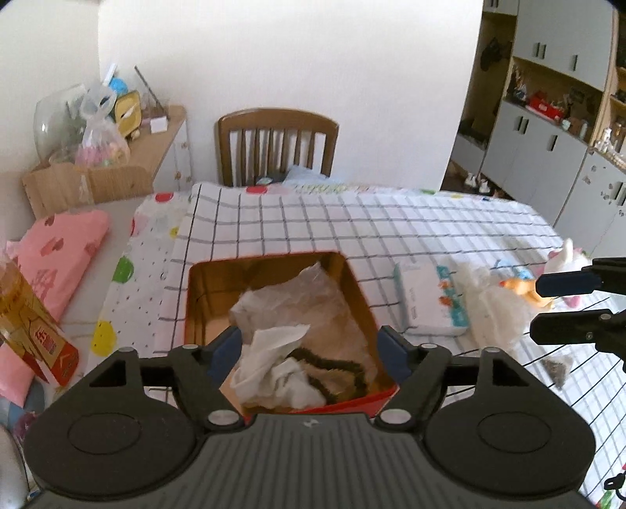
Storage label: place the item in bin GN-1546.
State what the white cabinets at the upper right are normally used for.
storing household items
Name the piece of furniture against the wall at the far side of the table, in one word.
chair
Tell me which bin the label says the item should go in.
The item should go in bin GN-1546.
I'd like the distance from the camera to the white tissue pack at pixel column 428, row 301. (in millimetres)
352 mm or so.
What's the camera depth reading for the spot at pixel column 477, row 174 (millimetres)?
2492 mm from the camera.
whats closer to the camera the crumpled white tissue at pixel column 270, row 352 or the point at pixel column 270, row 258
The crumpled white tissue, it seems.
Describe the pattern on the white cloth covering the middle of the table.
dark grid lines
